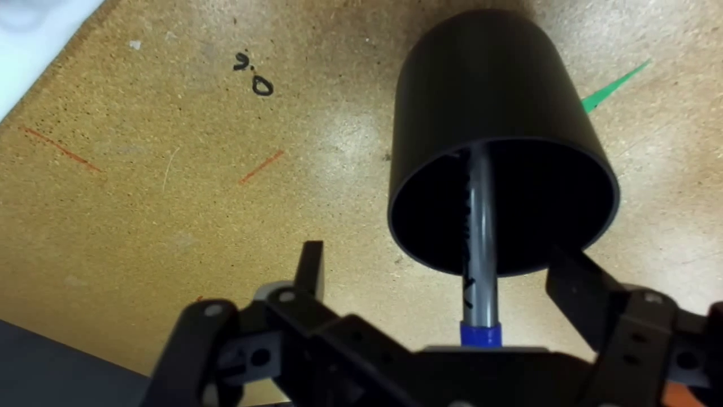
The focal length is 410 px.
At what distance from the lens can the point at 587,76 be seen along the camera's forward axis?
233mm

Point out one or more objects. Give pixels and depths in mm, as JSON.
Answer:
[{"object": "slim grey-barrelled pen", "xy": [482, 243], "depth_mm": 171}, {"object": "small black loop-handled mug", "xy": [488, 85], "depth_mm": 154}]

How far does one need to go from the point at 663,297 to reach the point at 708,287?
34.1cm

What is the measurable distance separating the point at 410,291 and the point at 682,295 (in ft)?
0.82

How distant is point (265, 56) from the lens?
0.797 feet

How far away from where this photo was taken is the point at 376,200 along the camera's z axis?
0.33 meters

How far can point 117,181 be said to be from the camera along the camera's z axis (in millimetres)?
343

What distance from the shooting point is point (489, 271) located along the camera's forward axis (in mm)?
171

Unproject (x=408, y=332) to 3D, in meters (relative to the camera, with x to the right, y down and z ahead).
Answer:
(0.055, 0.151, 0.494)

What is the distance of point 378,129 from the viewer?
0.905ft

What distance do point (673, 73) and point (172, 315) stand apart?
554mm

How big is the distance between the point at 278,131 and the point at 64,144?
172 mm

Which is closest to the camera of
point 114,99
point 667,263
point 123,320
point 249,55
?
point 249,55

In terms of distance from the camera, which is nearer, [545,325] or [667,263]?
[667,263]

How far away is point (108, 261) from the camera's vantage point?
1.453 ft

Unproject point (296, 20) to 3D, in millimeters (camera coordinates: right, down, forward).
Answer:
(-35, -101, 225)

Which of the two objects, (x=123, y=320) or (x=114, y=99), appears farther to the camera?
(x=123, y=320)

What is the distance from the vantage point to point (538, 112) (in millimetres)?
141
